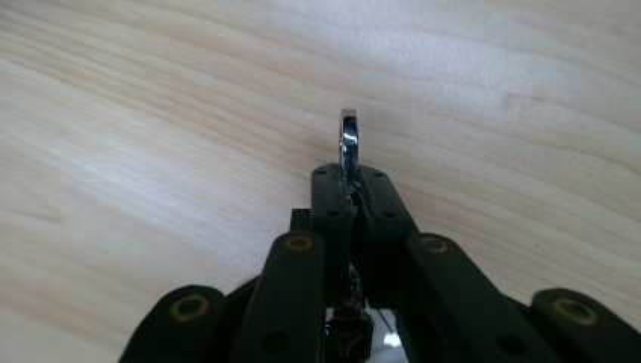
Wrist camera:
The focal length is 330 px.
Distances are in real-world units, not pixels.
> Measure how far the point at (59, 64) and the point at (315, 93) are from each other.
95mm
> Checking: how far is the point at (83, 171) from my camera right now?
124mm
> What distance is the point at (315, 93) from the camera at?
121mm
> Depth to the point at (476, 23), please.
118mm
